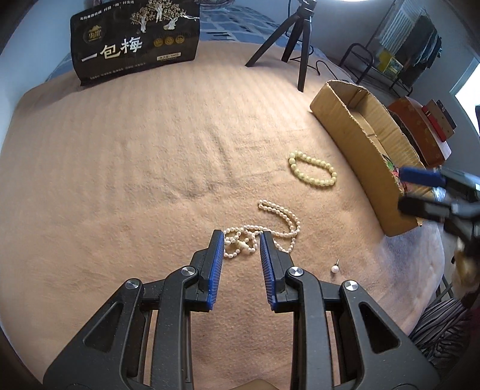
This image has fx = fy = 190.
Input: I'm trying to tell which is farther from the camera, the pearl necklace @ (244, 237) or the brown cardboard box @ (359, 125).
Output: The brown cardboard box is deeper.
